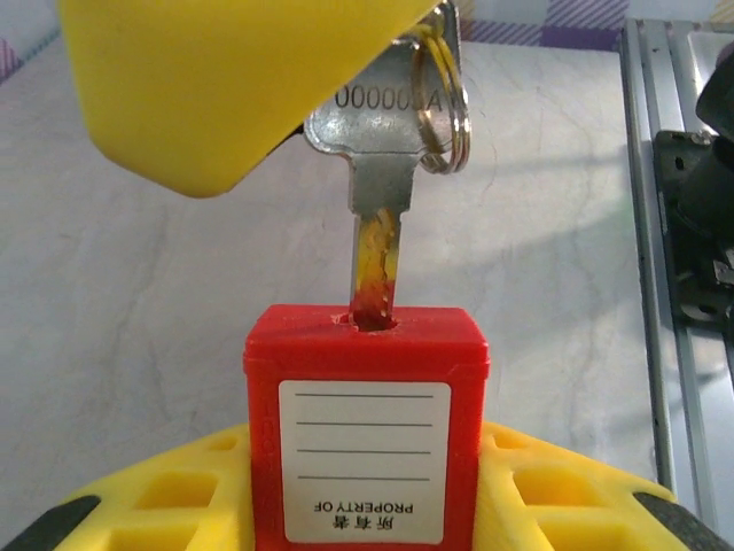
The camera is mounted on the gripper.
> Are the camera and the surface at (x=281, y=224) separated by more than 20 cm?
Yep
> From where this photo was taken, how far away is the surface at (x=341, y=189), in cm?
39.8 cm
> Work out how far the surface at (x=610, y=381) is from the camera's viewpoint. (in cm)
28.4 cm
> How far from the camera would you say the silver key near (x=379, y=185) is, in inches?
2.7 in
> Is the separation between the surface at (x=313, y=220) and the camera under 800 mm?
Yep
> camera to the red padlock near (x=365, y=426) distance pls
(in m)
0.069 m
